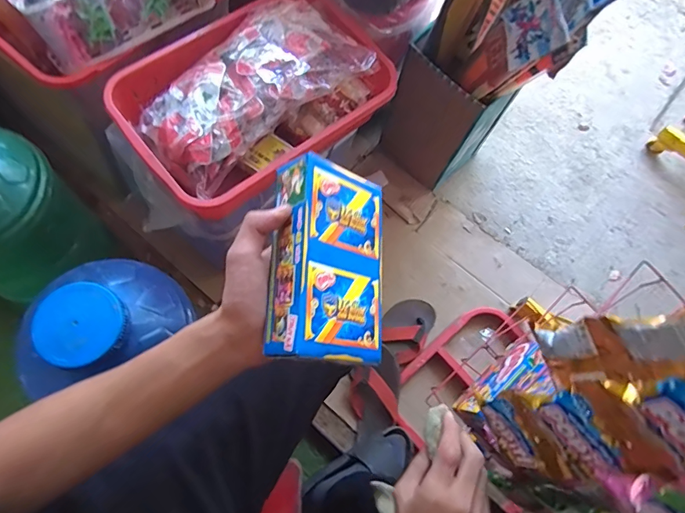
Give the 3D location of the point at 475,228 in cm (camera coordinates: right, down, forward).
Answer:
(36.6, -7.9, 124.1)

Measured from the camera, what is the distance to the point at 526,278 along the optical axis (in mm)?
1214

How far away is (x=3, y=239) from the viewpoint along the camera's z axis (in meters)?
0.710

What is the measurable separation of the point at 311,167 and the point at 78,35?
663 millimetres

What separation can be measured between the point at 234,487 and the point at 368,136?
40.12 inches

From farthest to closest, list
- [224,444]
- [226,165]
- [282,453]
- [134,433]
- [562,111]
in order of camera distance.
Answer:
[562,111] → [226,165] → [282,453] → [224,444] → [134,433]

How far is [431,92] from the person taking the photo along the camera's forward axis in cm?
114.5

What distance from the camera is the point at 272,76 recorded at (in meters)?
0.705

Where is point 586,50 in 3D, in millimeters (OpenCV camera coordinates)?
(798, -676, 1490)

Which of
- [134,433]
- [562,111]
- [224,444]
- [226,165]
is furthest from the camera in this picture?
[562,111]

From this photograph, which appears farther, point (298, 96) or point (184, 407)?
point (298, 96)

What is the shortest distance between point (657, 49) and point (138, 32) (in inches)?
65.26

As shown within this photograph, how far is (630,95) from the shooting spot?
145.3 centimetres

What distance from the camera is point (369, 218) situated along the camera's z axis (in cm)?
37.7

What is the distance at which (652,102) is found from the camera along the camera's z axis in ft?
4.812

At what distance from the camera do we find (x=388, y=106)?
1206 mm

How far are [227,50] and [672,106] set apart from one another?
1452 millimetres

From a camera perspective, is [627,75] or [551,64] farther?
[627,75]

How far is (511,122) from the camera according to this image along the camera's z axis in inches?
54.09

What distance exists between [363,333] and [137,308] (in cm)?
43.4

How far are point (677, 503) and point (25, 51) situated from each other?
118.9 centimetres

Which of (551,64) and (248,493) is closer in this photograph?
(248,493)

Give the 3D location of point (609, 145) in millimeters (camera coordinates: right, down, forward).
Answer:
(811, -338, 1391)
